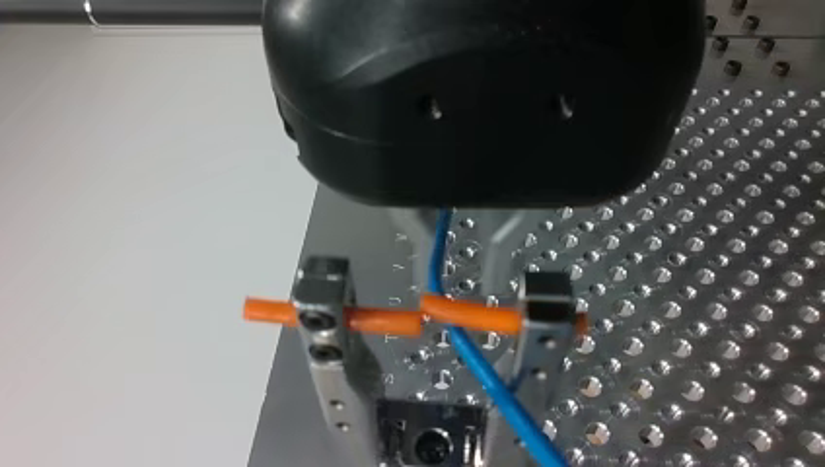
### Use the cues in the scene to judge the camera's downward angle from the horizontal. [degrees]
46

